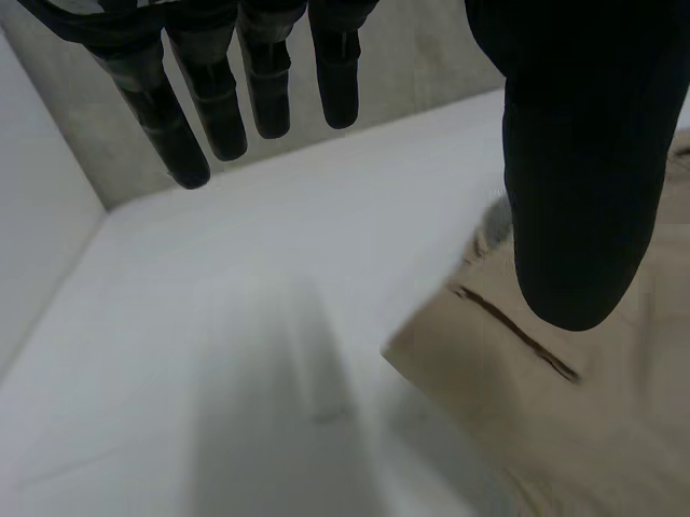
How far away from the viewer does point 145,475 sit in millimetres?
253

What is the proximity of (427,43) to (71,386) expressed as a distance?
2.283 feet

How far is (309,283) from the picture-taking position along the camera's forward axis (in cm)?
37.4

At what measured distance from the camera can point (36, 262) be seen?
46.6cm

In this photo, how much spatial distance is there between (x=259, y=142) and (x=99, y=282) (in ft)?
1.16

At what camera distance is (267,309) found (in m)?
0.36

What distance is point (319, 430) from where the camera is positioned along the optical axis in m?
0.25

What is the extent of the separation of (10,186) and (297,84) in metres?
0.42

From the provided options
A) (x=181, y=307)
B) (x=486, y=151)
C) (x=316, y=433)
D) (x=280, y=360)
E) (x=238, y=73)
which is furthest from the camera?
(x=238, y=73)

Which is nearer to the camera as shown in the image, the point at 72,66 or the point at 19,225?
the point at 19,225

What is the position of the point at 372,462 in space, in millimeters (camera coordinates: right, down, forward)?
(14, 108, 227)

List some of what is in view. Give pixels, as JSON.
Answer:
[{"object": "waistband", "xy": [507, 323]}]

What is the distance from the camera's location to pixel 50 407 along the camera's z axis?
31.8 cm

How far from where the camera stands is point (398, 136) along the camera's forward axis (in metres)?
0.67

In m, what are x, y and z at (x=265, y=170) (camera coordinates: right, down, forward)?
(-0.128, -0.146, 0.677)

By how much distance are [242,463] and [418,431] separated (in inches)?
4.09

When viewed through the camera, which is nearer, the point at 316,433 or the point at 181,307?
the point at 316,433

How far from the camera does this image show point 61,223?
547 mm
